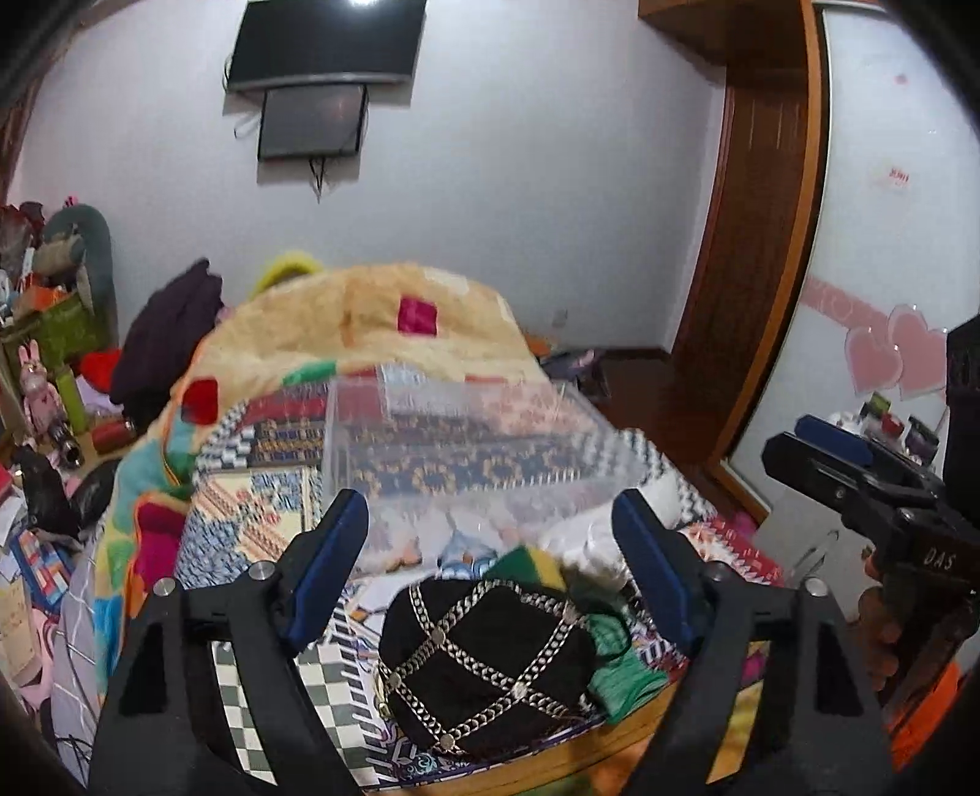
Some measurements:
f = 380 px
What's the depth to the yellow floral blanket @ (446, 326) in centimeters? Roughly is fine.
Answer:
Roughly 78 cm
